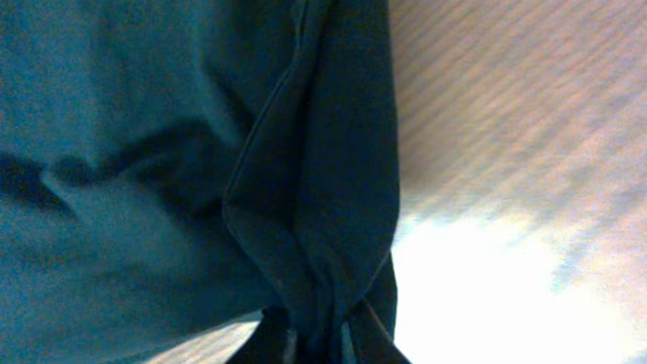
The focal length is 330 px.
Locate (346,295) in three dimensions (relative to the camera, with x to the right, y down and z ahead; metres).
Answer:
(0.006, 0.027, 0.078)

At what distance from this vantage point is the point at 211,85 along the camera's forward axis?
5.66 inches

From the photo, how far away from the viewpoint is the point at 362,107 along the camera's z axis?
132mm

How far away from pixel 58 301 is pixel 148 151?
0.10 m

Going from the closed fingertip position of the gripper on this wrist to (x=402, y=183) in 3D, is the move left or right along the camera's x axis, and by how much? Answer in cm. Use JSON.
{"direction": "right", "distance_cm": 3.4}

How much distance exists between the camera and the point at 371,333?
62 millimetres

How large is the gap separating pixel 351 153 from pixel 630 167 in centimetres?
10.1

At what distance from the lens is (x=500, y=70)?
0.12m

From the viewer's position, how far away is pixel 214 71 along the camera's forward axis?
143 millimetres

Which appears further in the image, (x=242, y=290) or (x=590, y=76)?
(x=242, y=290)

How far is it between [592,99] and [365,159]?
8.5cm

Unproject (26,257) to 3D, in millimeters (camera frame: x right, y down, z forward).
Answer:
(-157, 41, 174)

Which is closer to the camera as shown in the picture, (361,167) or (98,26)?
(361,167)

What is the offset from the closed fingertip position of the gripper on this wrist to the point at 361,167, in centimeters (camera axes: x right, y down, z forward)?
(1.7, -4.0, 3.8)

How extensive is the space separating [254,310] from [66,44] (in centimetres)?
15.8

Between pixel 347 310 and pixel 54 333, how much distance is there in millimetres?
191

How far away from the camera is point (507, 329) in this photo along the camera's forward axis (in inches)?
5.25

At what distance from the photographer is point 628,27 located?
11.3 cm

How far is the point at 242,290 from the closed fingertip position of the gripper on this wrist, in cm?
7.1

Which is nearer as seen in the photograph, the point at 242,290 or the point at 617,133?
the point at 617,133

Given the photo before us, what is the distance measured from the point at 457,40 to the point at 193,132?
0.12 metres

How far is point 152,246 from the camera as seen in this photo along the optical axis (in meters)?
0.16

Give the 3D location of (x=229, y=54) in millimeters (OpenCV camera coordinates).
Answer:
(-39, -54, 141)

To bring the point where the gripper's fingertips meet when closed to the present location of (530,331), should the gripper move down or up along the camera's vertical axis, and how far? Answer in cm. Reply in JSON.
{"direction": "down", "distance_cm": 2.6}

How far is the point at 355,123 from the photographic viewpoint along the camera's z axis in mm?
133
